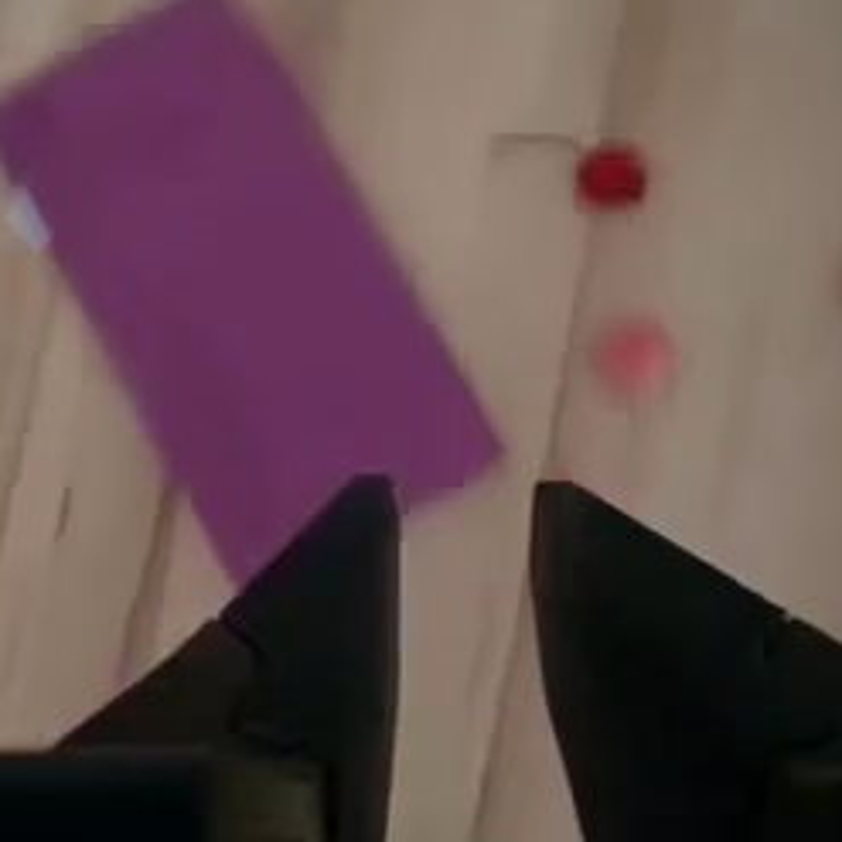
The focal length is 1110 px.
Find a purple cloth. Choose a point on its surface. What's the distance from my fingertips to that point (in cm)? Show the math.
Where the fingertips would meet: at (465, 541), depth ≈ 11.0 cm
Purple cloth: at (281, 359), depth ≈ 43.7 cm
Forward = object depth − fingertip depth = 43.7 − 11.0 = 32.7 cm
Right of the fingertips ≈ -4.2 cm
Down from the fingertips ≈ -1.5 cm
Distance = √(forward² + right² + down²) = √(32.7² + (-4.2)² + (-1.5)²) = 33.0 cm
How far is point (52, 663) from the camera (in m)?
0.438
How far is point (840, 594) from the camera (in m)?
0.422
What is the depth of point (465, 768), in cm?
42.4
